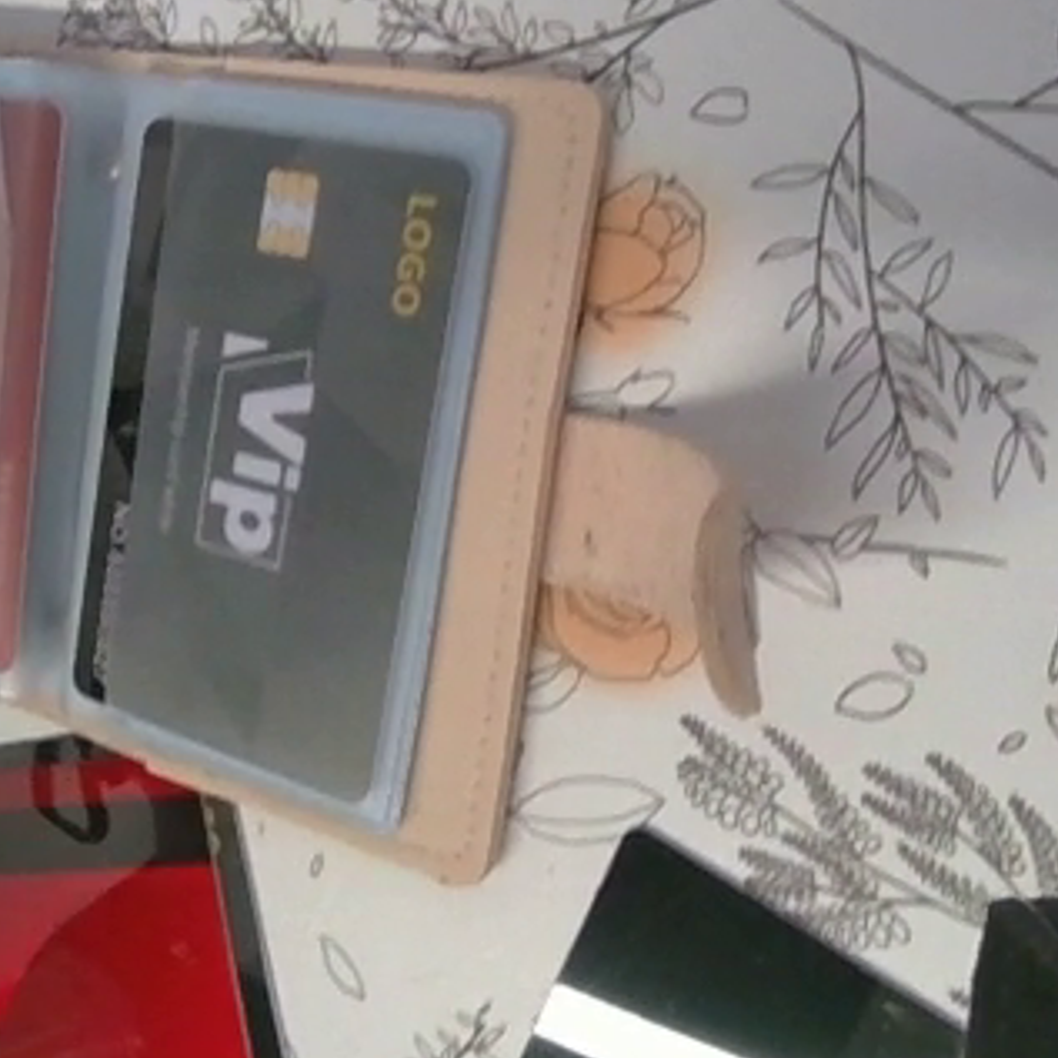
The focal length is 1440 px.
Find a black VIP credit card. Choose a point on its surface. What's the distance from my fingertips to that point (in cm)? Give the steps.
Where the fingertips would meet: at (488, 983), depth ≈ 9.5 cm
Black VIP credit card: at (292, 228), depth ≈ 19.1 cm
Ahead = object depth − fingertip depth = 19.1 − 9.5 = 9.6 cm
Right of the fingertips ≈ -2.4 cm
Down from the fingertips ≈ -6.7 cm
Total distance = √(ahead² + right² + down²) = √(9.6² + (-2.4)² + (-6.7)²) = 12.0 cm
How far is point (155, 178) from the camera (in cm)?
20.2
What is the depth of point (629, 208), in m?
0.176
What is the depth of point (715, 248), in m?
0.170
